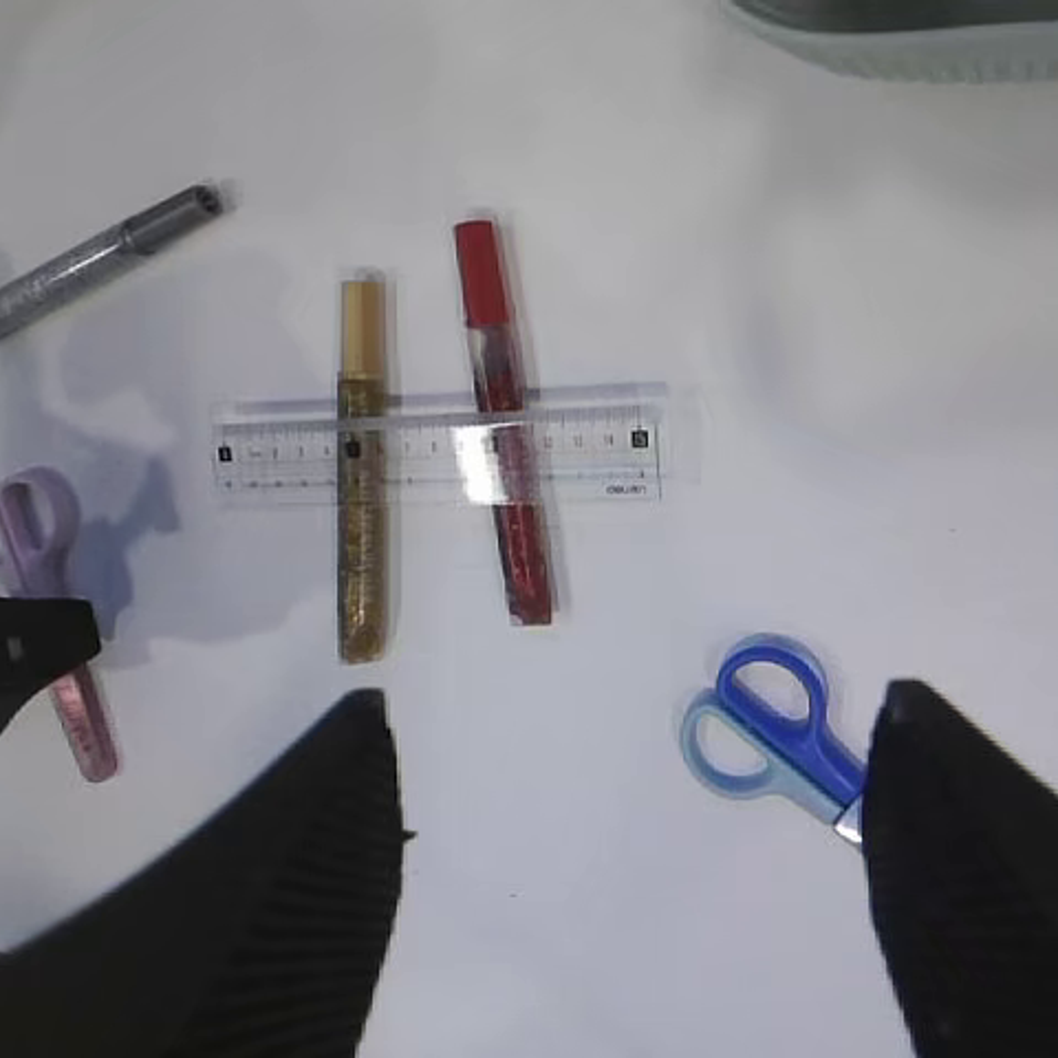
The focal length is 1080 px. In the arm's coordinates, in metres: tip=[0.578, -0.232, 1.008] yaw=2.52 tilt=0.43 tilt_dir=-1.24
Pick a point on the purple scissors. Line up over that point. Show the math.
Purple scissors: at (20, 523)
Spot straight below the gripper: (860, 448)
Gap right in the picture ~ -0.321 m
Gap up in the picture ~ -0.044 m
Picture right, in the arm's axes = (cos(yaw), sin(yaw)) = (cos(2.52), sin(2.52)) = (-0.813, 0.582)
Picture up, in the arm's axes = (-sin(yaw), cos(yaw)) = (-0.582, -0.813)
Move = gap right * picture right + gap up * picture up = -0.321 * (-0.813, 0.582) + (-0.044) * (-0.582, -0.813) = (0.287, -0.151) m
New position = tip + move = (0.578, -0.232) + (0.287, -0.151) = (0.865, -0.383) m
Distance to move = sqrt(0.287**2 + (-0.151)**2) = 0.324 m
Lined up before moving (within 0.02 m)? 0.324 >= 0.02, so no
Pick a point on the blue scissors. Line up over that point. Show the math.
Blue scissors: at (810, 770)
Spot straight below the gripper: (860, 448)
Gap right in the picture ~ -0.010 m
Gap up in the picture ~ -0.097 m
Picture right, in the arm's axes = (cos(yaw), sin(yaw)) = (cos(2.52), sin(2.52)) = (-0.813, 0.582)
Picture up, in the arm's axes = (-sin(yaw), cos(yaw)) = (-0.582, -0.813)
Move = gap right * picture right + gap up * picture up = -0.010 * (-0.813, 0.582) + (-0.097) * (-0.582, -0.813) = (0.065, 0.073) m
New position = tip + move = (0.578, -0.232) + (0.065, 0.073) = (0.643, -0.159) m
Distance to move = sqrt(0.065**2 + 0.073**2) = 0.098 m
Lined up before moving (within 0.02 m)? 0.098 >= 0.02, so no
